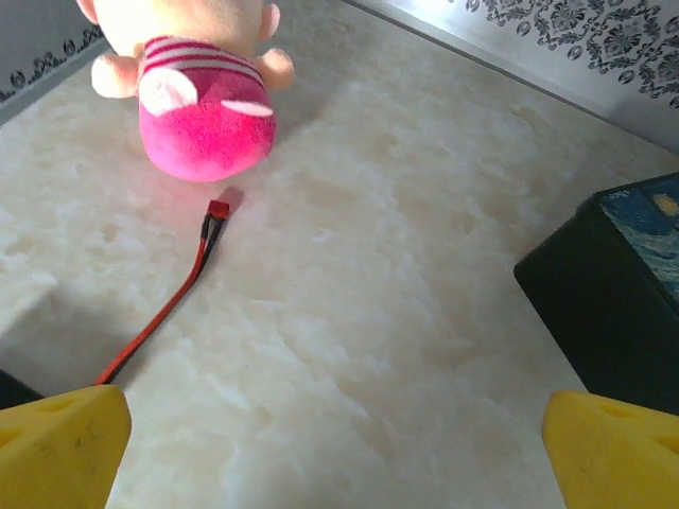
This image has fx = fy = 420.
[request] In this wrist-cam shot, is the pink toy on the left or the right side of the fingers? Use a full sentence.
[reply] For alignment with the pink toy, the direction of travel is left.
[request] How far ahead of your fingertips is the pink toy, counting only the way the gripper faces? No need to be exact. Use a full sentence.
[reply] Ignoring sideways offset, the pink toy is ahead of the fingertips along the tool axis by 20 cm.
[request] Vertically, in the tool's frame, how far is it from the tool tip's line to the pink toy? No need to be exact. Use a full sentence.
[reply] Looking through the wrist camera, the vertical separation between the gripper's forward line and the pink toy is 6 cm up.
